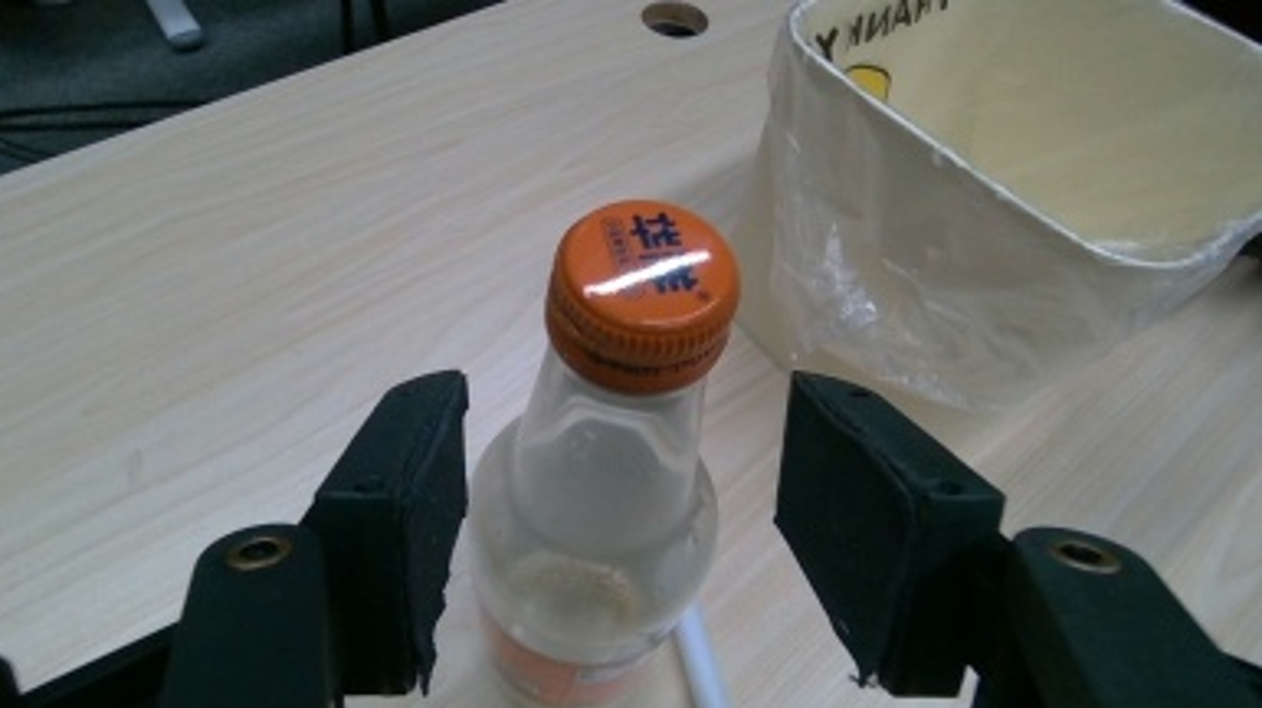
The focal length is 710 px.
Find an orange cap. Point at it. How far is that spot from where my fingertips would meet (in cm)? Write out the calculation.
Where the fingertips would meet: pixel (627, 440), depth ≈ 11.4 cm
Orange cap: pixel (647, 280), depth ≈ 9.8 cm
Ahead = object depth - fingertip depth = 9.8 - 11.4 = -1.6 cm
Right of the fingertips ≈ 0.1 cm
Down from the fingertips ≈ -2.3 cm
Distance = √(ahead² + right² + down²) = √((-1.6)² + 0.1² + (-2.3)²) = 2.8 cm
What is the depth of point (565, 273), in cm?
9.9
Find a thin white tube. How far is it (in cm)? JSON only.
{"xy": [696, 647], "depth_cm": 27.1}
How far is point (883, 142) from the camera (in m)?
0.234
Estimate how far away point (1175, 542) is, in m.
0.312
